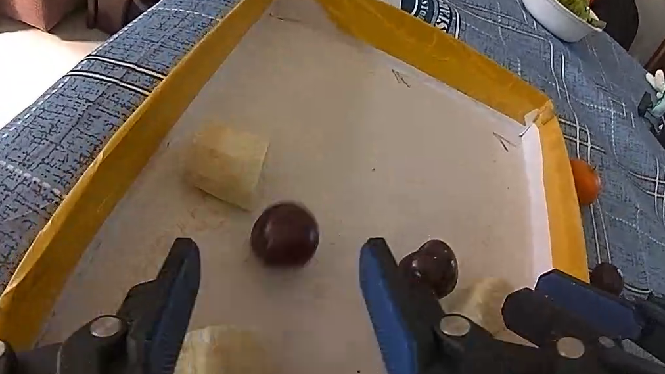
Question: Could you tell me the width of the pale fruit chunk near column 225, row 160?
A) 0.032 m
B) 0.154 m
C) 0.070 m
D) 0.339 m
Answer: A) 0.032 m

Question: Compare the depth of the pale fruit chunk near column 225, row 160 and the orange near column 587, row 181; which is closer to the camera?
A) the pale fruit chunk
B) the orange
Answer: A) the pale fruit chunk

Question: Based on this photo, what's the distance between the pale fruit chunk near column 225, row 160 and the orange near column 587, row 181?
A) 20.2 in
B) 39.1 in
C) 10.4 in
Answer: C) 10.4 in

